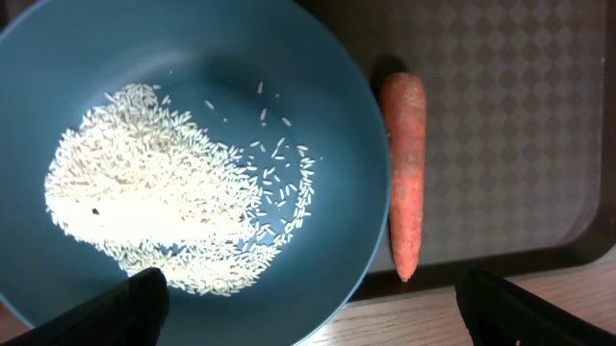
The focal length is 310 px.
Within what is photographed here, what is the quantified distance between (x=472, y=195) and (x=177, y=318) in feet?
0.697

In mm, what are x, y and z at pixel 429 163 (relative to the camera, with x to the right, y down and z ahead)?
(82, -7, 214)

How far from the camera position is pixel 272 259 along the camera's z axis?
205mm

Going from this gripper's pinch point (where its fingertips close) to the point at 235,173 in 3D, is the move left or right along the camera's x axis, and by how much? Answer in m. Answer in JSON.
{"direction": "left", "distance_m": 0.046}

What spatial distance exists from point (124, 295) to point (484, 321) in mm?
94

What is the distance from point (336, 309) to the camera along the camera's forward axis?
0.164m

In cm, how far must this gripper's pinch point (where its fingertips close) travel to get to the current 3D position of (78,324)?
5.7

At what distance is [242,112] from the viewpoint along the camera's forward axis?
192 millimetres

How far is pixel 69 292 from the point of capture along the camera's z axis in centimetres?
16.9

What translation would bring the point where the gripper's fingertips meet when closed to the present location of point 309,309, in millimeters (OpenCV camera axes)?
(0, 43, 81)

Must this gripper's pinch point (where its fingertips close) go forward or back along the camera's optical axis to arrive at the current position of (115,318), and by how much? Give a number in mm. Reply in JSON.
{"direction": "back", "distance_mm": 18}

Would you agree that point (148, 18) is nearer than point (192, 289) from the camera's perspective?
Yes

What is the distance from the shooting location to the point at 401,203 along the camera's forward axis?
0.192 m

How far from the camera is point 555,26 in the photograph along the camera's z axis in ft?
0.704

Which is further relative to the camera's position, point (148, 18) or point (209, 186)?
point (209, 186)

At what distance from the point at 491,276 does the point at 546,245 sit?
7.92 inches

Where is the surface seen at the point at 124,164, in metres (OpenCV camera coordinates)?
(-0.108, -0.005, 0.181)

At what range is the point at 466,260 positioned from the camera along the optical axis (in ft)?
0.745

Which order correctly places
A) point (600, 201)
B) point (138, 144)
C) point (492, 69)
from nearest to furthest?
point (138, 144) < point (492, 69) < point (600, 201)

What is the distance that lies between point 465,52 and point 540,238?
15.0 centimetres

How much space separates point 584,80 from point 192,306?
31.2 cm

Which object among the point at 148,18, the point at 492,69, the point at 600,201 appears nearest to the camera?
the point at 148,18

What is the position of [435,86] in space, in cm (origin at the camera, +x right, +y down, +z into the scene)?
(8.3, -5.9, 20.8)

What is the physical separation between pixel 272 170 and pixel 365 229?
6.8cm

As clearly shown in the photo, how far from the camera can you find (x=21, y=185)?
162mm

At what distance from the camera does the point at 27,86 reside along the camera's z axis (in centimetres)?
14.9
